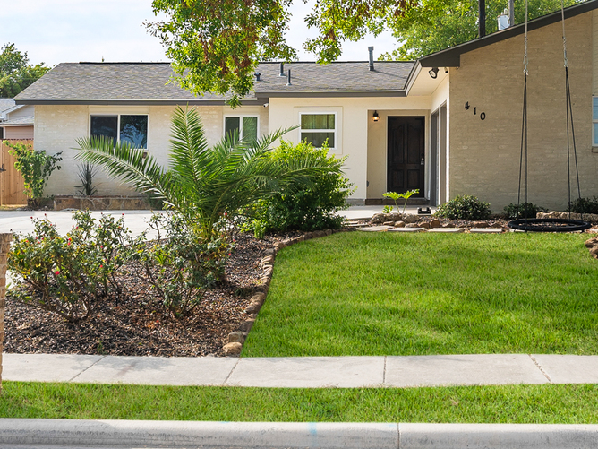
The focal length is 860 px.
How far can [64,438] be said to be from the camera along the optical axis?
223 inches

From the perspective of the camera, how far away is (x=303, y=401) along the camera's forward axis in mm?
6145

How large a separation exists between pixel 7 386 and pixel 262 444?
2.14 m

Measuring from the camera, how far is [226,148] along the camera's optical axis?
1056 centimetres

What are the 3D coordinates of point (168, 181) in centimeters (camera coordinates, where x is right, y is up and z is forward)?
(-155, 53, 1043)

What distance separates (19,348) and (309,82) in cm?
1711

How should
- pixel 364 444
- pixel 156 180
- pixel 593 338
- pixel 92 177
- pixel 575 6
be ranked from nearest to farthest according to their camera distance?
1. pixel 364 444
2. pixel 593 338
3. pixel 156 180
4. pixel 575 6
5. pixel 92 177

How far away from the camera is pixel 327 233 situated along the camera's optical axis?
14.3m

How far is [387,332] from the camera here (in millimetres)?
8098

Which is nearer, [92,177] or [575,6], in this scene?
[575,6]

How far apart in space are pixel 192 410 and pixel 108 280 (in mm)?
2880

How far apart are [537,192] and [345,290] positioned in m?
8.38

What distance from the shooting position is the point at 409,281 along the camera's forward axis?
10.1 m

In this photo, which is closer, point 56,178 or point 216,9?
point 216,9

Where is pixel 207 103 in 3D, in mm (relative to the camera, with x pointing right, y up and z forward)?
(-2588, 3456, 24480)

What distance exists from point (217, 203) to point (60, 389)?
4168mm

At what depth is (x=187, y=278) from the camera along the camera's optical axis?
342 inches

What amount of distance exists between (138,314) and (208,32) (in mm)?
5819

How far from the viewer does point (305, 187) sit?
1401 cm

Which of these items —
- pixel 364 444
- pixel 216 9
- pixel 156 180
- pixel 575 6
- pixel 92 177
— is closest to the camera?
pixel 364 444

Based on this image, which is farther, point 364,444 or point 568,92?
point 568,92

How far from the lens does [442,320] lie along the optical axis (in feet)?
27.8

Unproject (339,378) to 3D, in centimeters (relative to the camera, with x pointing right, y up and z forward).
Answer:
(32, -118, 675)
